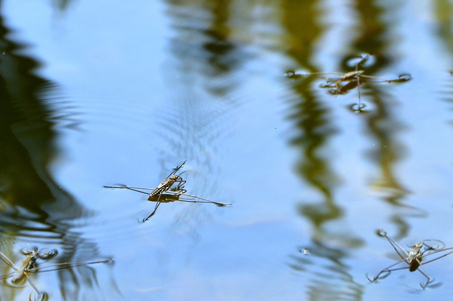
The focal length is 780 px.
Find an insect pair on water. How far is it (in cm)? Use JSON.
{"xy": [167, 191], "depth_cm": 12.8}
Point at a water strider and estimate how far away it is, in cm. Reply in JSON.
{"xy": [33, 266], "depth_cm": 11.8}
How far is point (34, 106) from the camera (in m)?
0.145
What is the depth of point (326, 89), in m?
0.148
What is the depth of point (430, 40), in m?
0.157
